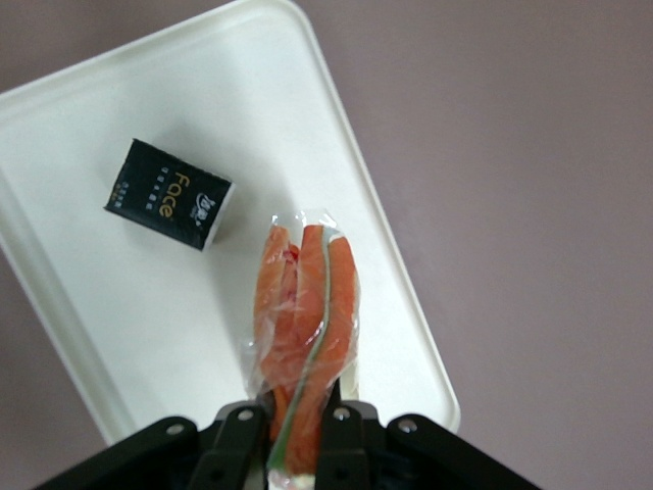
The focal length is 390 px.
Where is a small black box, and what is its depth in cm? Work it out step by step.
Pixel: (168, 208)
Opposite edges: (118, 173), (218, 216)
Size in pixels = √((218 - 118)² + (216 - 173)²) = 109 px
True size ≈ 7.3 cm
Depth = focal length · true size / size in pixels = 390 · 7.3 / 109 = 26.1 cm
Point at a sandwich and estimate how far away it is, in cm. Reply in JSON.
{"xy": [305, 317], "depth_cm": 14.0}
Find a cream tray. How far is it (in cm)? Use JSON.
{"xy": [101, 123], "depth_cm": 28.9}
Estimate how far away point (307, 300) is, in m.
0.145
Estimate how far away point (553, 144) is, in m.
0.320
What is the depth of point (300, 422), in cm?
11.5
